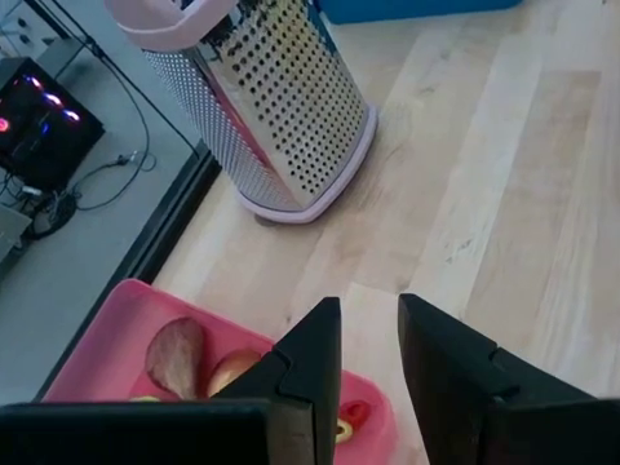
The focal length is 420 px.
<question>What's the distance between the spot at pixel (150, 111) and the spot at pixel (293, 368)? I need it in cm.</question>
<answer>261.7 cm.</answer>
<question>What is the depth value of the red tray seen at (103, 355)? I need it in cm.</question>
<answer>38.8 cm.</answer>
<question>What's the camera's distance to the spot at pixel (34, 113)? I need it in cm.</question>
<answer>225.3 cm.</answer>
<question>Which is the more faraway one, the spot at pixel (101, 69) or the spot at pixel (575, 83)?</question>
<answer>The spot at pixel (101, 69).</answer>
